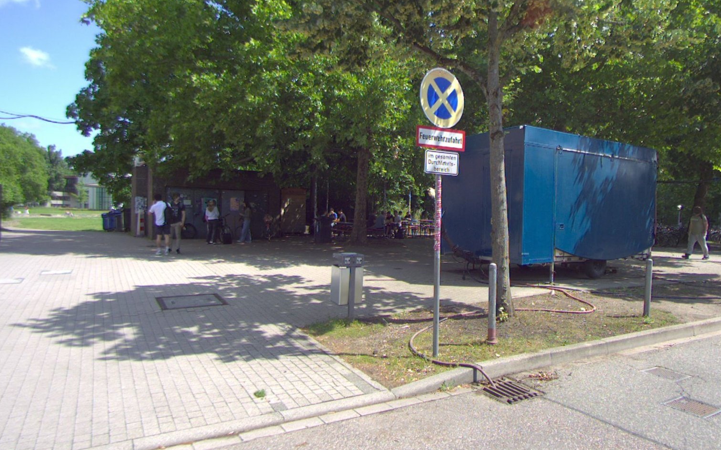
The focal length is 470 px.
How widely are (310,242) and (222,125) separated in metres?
5.21

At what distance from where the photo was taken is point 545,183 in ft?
30.0

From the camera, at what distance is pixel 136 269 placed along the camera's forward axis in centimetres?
986

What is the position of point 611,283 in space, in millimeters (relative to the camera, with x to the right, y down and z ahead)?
(5026, 1135, 9138)

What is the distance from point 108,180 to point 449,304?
3072 centimetres

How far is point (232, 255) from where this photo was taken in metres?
12.1

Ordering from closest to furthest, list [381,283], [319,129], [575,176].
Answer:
[381,283], [575,176], [319,129]

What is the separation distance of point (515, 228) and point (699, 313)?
3194 millimetres

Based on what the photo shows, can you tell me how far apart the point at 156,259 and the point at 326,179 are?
1660cm

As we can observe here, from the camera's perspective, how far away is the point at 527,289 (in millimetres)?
8061

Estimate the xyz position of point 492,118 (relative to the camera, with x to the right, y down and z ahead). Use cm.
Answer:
(174, -135, 608)

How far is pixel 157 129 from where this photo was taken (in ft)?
63.9

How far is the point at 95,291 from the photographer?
773 cm

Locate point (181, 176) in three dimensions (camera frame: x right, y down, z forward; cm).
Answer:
(-793, -207, 2129)

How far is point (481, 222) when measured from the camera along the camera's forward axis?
31.7ft

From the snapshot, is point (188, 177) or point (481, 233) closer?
point (481, 233)

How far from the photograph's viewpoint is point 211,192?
2202 centimetres

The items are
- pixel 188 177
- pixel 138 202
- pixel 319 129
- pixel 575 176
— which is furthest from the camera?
pixel 138 202

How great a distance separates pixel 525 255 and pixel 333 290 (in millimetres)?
3763

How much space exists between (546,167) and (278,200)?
55.1 ft

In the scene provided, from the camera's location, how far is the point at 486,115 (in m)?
6.12

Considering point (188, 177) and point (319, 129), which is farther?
point (188, 177)

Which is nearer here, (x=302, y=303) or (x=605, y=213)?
(x=302, y=303)
